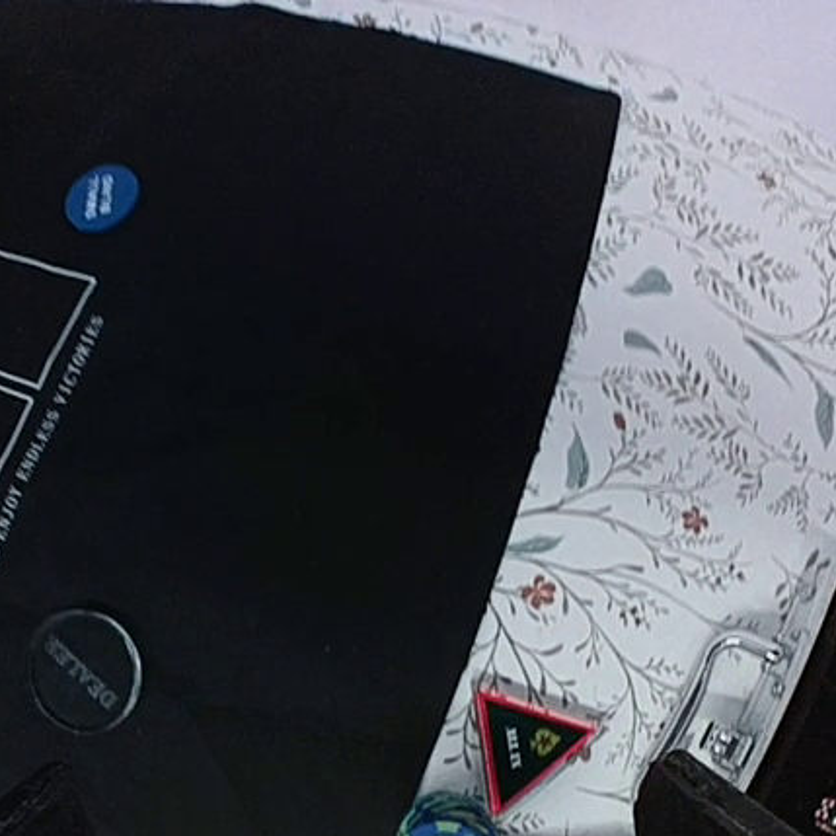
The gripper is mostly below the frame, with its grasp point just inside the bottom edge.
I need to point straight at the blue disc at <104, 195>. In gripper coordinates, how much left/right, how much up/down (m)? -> It's 0.152 m left and 0.081 m up in the gripper's frame.
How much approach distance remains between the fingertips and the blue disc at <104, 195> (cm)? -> Around 33.3 cm forward.
